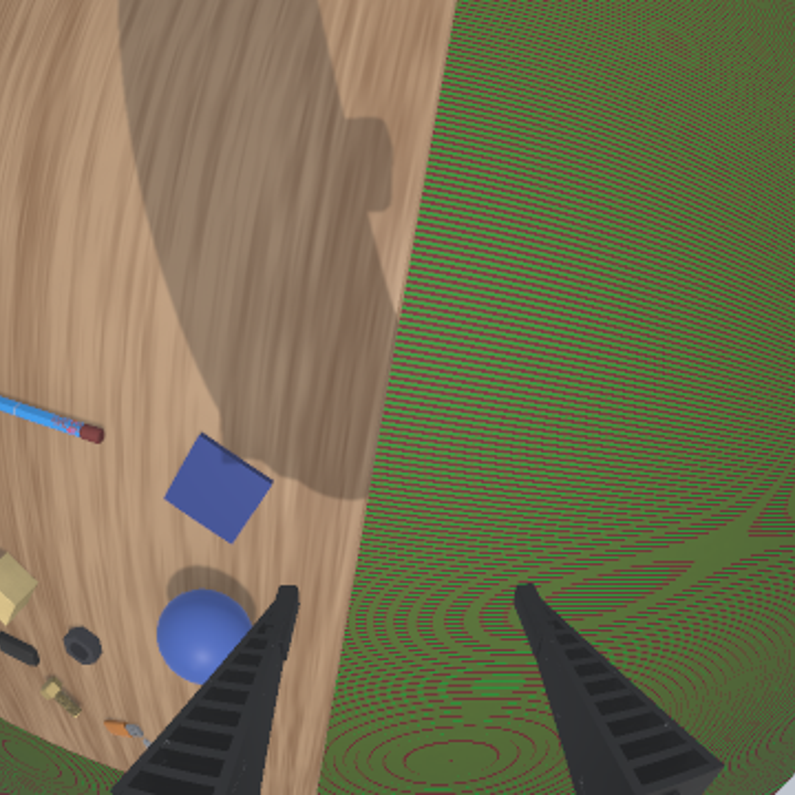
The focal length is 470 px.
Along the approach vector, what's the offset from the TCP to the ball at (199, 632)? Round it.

5 cm

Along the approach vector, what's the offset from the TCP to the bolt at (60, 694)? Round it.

8 cm

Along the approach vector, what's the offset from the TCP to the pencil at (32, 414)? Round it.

9 cm

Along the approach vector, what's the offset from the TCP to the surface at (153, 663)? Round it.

9 cm

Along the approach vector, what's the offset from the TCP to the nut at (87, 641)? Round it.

8 cm

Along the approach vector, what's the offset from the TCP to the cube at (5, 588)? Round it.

7 cm

